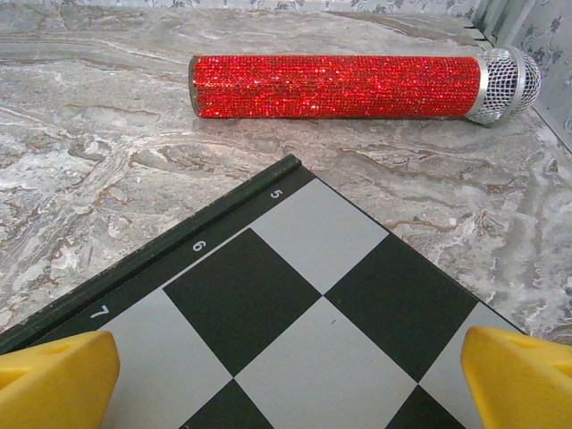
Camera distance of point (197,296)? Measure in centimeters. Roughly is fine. 12
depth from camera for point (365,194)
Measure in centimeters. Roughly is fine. 21
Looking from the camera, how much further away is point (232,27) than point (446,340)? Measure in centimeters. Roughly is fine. 22
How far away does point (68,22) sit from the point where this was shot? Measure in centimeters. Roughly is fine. 32
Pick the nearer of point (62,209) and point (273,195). point (273,195)
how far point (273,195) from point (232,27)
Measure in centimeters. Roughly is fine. 25
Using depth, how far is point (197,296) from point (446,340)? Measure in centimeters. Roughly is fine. 8
